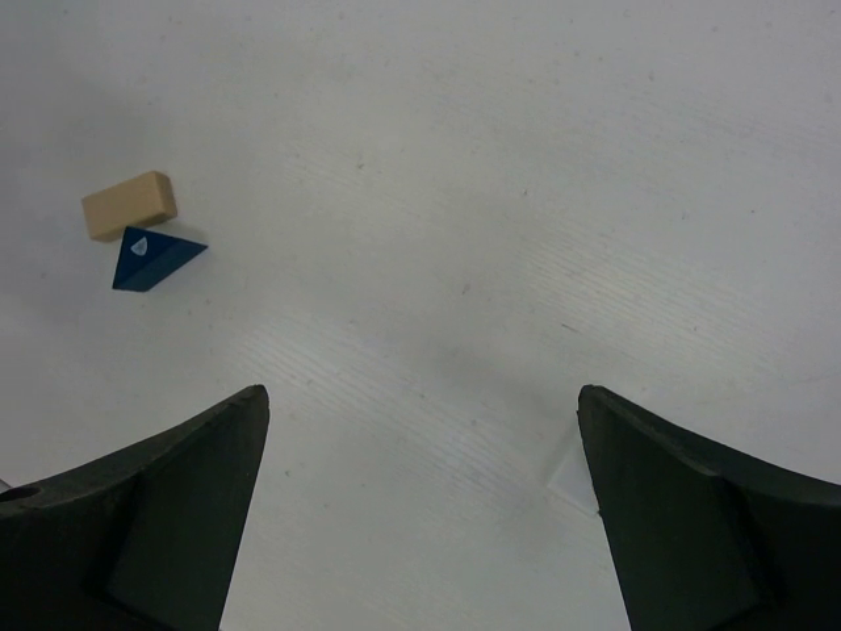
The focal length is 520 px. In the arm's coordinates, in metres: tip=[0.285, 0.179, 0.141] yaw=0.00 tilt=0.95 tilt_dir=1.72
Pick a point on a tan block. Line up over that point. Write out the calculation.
Tan block: pixel (141, 203)
Where the gripper would land: (483, 369)
Offset right in the image ~ -0.220 m
Offset up in the image ~ 0.107 m
Image right, in the arm's axes = (cos(yaw), sin(yaw)) = (cos(0.00), sin(0.00)) = (1.000, 0.000)
Image up, in the arm's axes = (-sin(yaw), cos(yaw)) = (0.000, 1.000)
Move = offset right * image right + offset up * image up = -0.220 * (1.000, 0.000) + 0.107 * (0.000, 1.000) = (-0.220, 0.107) m
Goal = tip + move = (0.285, 0.179) + (-0.220, 0.107) = (0.065, 0.286) m
Distance to move = sqrt((-0.220)**2 + 0.107**2) = 0.245 m
Lined up to begin with (within 0.02 m)? 0.245 >= 0.02, so no
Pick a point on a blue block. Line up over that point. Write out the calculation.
Blue block: pixel (150, 255)
Where the gripper would land: (483, 369)
Offset right in the image ~ -0.201 m
Offset up in the image ~ 0.069 m
Image right, in the arm's axes = (cos(yaw), sin(yaw)) = (cos(0.00), sin(0.00)) = (1.000, 0.000)
Image up, in the arm's axes = (-sin(yaw), cos(yaw)) = (0.000, 1.000)
Move = offset right * image right + offset up * image up = -0.201 * (1.000, 0.000) + 0.069 * (0.000, 1.000) = (-0.201, 0.069) m
Goal = tip + move = (0.285, 0.179) + (-0.201, 0.069) = (0.084, 0.248) m
Distance to move = sqrt((-0.201)**2 + 0.069**2) = 0.213 m
Lined up to begin with (within 0.02 m)? 0.213 >= 0.02, so no
